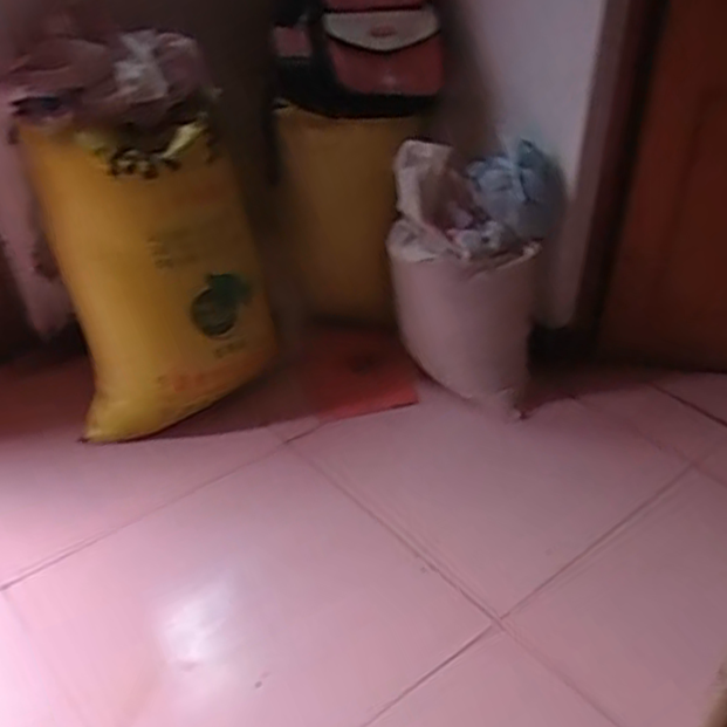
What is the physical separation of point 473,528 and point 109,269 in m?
0.83

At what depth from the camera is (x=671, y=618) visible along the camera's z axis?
135.5 centimetres

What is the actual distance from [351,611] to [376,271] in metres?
0.89

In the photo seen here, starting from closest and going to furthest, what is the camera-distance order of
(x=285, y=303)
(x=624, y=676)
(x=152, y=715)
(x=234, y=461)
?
1. (x=152, y=715)
2. (x=624, y=676)
3. (x=234, y=461)
4. (x=285, y=303)

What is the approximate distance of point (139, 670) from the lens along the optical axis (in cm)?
126.1

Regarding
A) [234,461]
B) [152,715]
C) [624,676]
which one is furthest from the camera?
[234,461]

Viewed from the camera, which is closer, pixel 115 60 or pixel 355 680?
pixel 355 680

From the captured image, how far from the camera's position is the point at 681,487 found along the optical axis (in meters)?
1.54

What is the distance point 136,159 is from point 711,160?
1115 mm

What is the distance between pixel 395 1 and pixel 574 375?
0.85 metres

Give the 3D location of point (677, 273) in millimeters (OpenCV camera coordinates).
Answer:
(683, -196, 1750)

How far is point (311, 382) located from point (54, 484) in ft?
1.95

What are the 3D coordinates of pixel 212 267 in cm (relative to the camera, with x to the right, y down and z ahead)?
(-28.3, -18.0, 152.3)

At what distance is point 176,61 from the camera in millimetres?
1390

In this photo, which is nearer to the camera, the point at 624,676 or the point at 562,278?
the point at 624,676

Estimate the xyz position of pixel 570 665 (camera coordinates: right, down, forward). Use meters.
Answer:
(0.339, 0.494, 1.312)

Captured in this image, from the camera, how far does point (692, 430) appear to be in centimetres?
166.5

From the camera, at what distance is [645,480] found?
5.113ft

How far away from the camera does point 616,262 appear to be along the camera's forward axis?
1.71m

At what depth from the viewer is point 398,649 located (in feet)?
4.18

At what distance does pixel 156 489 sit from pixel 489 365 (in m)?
0.71

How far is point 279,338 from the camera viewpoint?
1.76 meters
